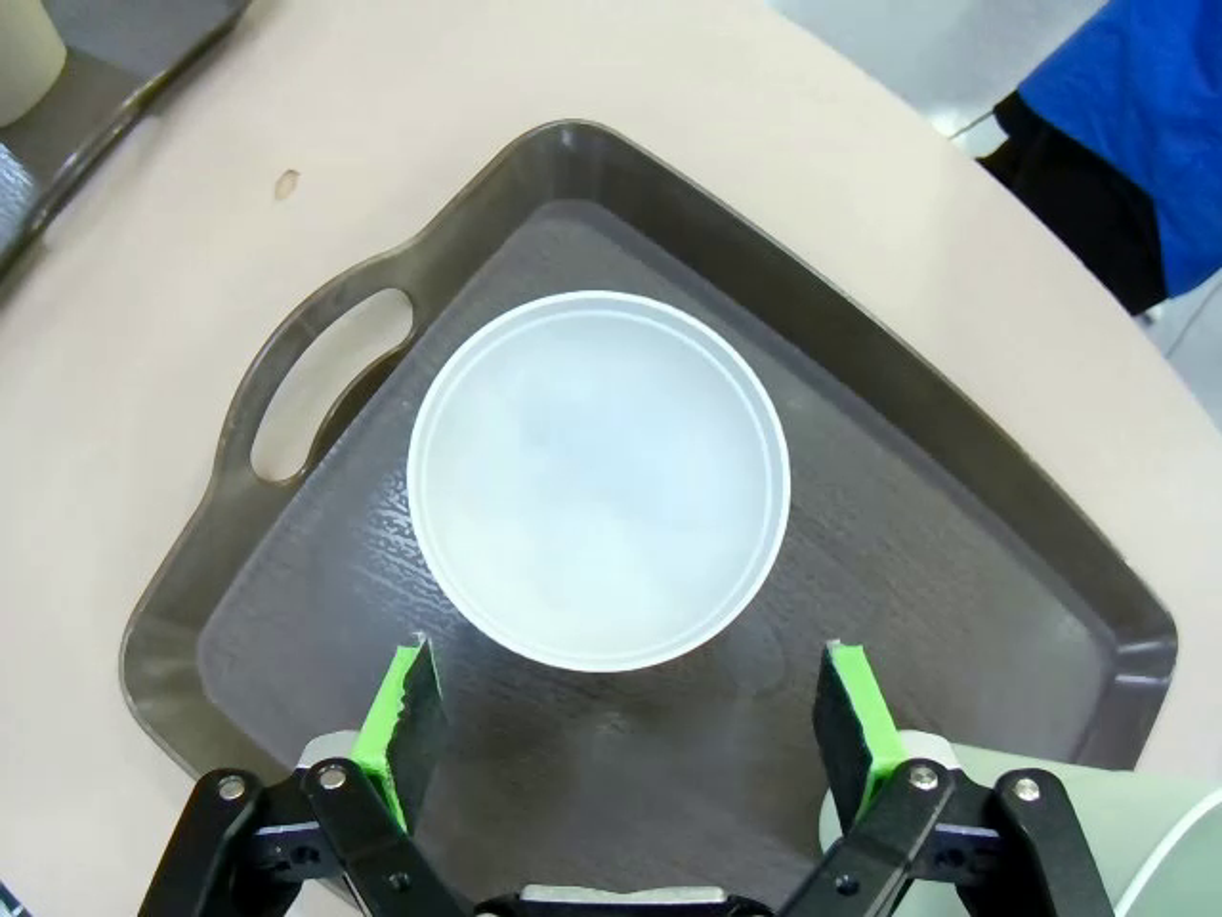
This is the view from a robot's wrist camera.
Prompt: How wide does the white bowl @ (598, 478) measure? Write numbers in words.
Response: four inches

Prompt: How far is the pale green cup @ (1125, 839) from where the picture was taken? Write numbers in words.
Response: four inches

